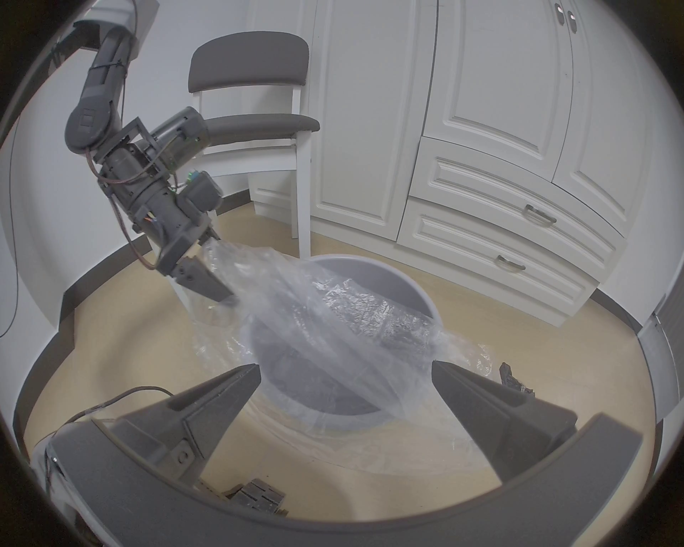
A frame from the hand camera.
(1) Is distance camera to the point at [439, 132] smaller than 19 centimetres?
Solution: no
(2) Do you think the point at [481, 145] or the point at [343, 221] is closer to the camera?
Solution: the point at [481, 145]
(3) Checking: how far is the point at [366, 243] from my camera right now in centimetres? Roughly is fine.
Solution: 73 centimetres
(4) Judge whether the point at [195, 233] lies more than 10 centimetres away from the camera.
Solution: yes
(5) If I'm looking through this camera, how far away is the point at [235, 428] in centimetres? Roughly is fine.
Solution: 25 centimetres
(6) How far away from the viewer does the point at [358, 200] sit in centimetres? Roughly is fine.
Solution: 64 centimetres
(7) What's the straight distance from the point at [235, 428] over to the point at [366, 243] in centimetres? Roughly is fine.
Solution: 70 centimetres
